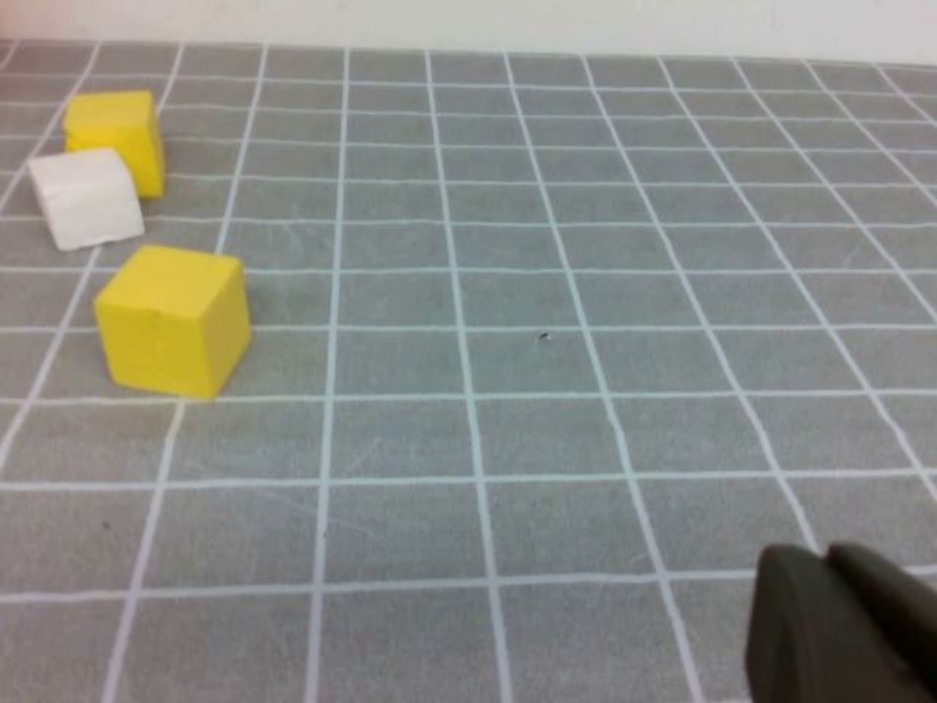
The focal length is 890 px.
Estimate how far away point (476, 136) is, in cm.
46.7
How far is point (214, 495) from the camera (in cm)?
26.8
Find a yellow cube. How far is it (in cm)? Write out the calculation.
Location: (173, 322)
Edge pixels: (96, 310), (251, 332)
Span in the image = √((251 − 96)² + (332 − 310)²) = 157 px
Actual span ≈ 5.4 cm
Depth = focal length × actual span ÷ span in the image = 890 × 5.4 ÷ 157 = 30.6 cm
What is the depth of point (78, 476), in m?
0.271
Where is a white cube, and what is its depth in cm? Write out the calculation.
Location: (85, 191)
Edge pixels: (76, 152), (96, 243)
Span in the image = √((96 − 76)² + (243 − 152)²) = 93 px
Actual span ≈ 3.8 cm
Depth = focal length × actual span ÷ span in the image = 890 × 3.8 ÷ 93 = 36.4 cm
